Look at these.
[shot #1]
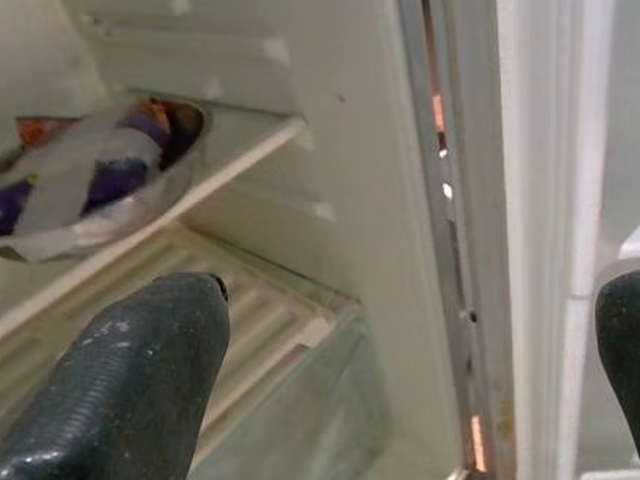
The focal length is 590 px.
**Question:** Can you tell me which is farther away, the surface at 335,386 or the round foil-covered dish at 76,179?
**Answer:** The surface at 335,386 lies farther out.

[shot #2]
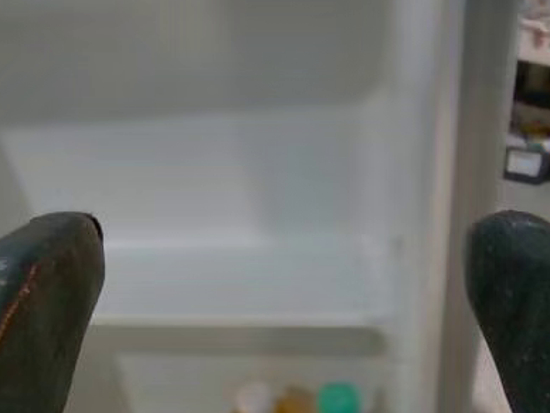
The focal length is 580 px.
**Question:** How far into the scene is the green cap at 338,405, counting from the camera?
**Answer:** About 447 millimetres.

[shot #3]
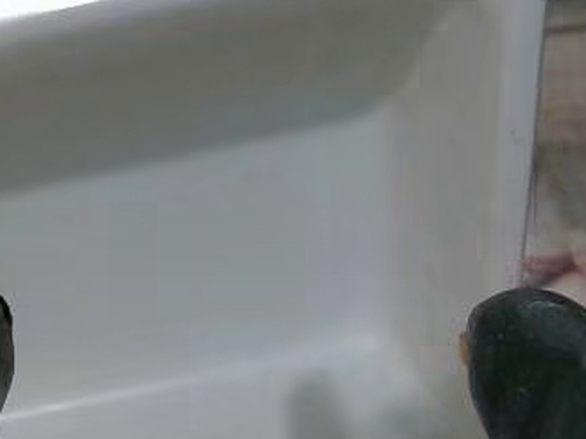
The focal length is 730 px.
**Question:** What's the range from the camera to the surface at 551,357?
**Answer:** Roughly 87 millimetres from the viewpoint.

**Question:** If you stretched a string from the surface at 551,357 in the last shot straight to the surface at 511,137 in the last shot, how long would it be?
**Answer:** It's about 160 millimetres.

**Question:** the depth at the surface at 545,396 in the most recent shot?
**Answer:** It's about 87 millimetres away.

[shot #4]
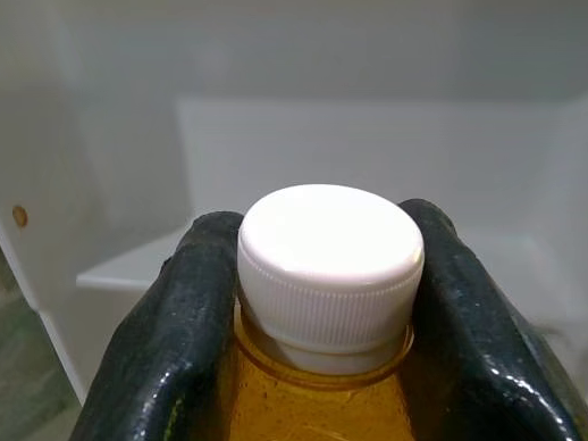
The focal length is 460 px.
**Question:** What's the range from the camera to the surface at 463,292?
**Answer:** Looks like 67 millimetres.

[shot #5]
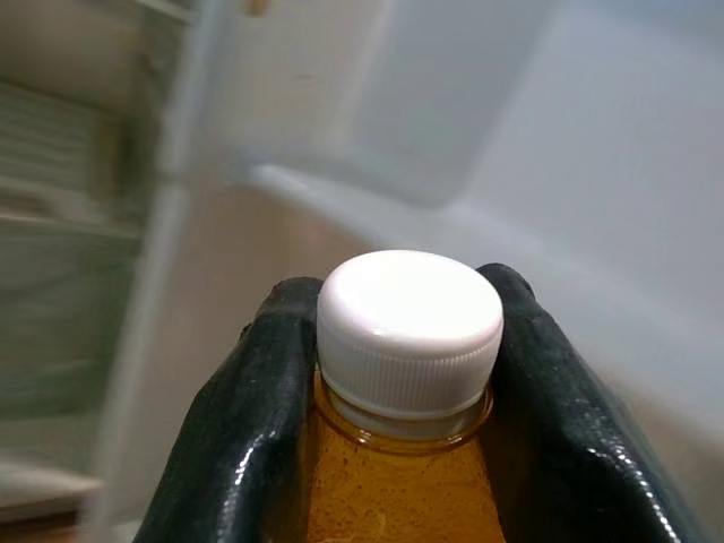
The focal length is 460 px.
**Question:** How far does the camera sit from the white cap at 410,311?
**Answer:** It's 64 millimetres away.

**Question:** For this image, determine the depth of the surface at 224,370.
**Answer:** Estimated at 64 millimetres.

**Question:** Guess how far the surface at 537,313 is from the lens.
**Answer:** Roughly 70 millimetres.

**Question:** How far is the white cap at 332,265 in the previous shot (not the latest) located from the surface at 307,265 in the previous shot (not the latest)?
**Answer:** Somewhere around 3 millimetres.

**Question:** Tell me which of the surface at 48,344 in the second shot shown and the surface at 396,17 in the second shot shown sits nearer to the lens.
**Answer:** The surface at 48,344 in the second shot shown is nearer the lens.

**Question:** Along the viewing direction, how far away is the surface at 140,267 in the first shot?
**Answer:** Approximately 599 millimetres.

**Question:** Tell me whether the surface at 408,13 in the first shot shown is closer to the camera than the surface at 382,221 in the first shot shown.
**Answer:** yes

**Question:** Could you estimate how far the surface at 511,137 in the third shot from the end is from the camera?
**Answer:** About 238 millimetres.

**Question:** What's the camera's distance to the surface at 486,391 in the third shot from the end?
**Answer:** Roughly 101 millimetres.

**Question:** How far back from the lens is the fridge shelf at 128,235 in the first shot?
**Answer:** Depth: 333 millimetres.

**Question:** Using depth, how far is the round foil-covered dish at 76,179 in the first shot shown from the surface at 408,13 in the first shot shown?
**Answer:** About 202 millimetres, straight-line.

